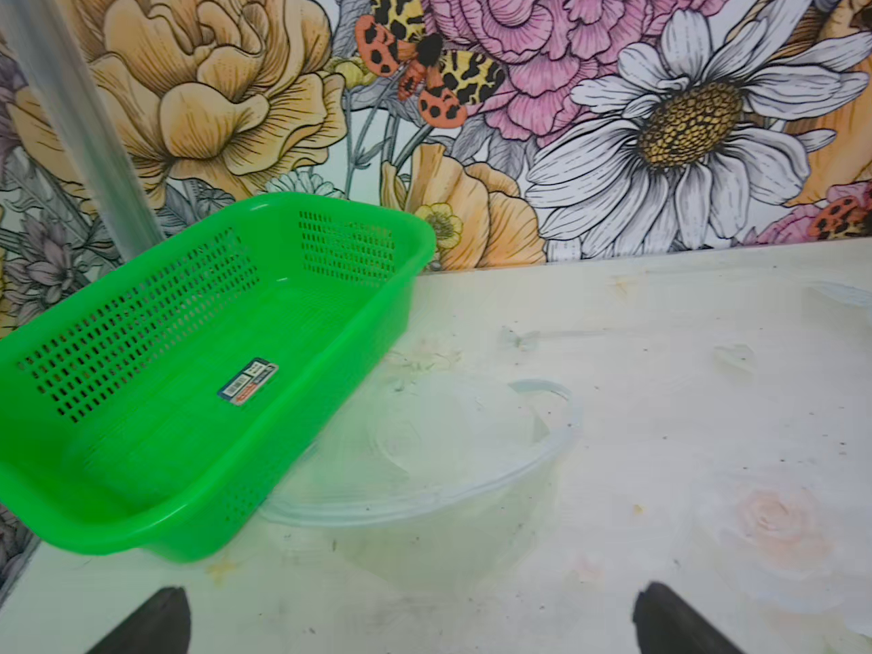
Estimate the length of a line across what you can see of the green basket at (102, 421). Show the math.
Real size ≈ 38.1 cm
Edge pixels: (30, 527), (320, 197)
Apparent size = √((320 − 30)² + (527 − 197)²) = 439 px
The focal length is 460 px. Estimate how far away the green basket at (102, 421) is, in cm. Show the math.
Depth = focal length × real size / apparent size = 460 × 38.1 / 439 = 39.9 cm
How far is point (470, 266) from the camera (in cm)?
60.0
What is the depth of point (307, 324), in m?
0.502
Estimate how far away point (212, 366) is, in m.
0.467
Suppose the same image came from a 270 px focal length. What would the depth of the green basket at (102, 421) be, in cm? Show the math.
Depth = focal length × real size / apparent size = 270 × 38.1 / 439 = 23.4 cm
